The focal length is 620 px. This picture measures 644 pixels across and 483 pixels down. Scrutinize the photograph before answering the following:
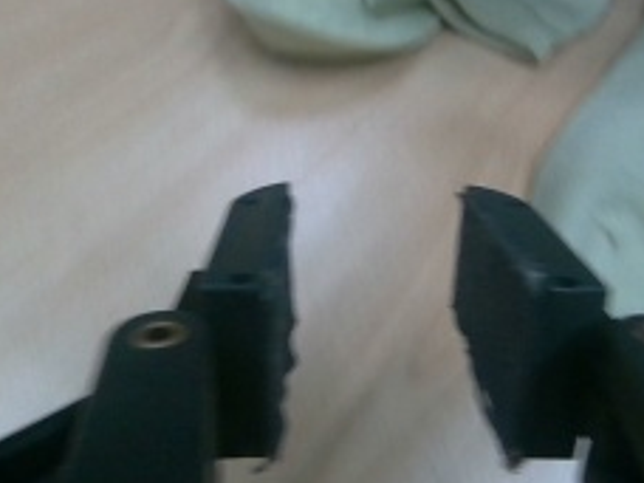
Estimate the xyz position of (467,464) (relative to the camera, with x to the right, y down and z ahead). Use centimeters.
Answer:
(3.2, 4.9, 13.7)

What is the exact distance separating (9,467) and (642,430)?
65mm

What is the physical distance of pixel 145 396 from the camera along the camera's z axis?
0.205 feet

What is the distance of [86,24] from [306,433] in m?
0.15

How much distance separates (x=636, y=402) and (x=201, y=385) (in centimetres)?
4.5

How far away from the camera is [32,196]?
16.6 cm

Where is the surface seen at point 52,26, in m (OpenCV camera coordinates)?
(-0.090, -0.072, 0.201)

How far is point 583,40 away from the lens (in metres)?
0.22

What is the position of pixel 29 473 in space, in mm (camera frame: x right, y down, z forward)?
(-31, 25, 66)

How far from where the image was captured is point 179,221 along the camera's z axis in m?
0.17

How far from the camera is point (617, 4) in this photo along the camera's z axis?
0.23 metres

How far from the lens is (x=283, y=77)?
197 mm

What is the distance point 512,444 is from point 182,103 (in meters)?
0.14

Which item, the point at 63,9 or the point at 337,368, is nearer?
the point at 337,368

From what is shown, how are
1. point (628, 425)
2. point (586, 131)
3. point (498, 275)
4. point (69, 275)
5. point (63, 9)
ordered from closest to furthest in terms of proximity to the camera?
point (628, 425), point (498, 275), point (69, 275), point (586, 131), point (63, 9)

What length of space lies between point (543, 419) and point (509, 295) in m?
0.02

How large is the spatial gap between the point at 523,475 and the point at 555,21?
0.530 feet

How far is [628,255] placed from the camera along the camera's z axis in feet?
0.54

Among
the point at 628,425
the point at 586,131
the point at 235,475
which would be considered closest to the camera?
the point at 628,425

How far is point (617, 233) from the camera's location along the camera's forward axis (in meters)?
0.17

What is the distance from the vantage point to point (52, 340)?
145 mm

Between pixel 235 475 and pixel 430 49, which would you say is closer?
pixel 235 475
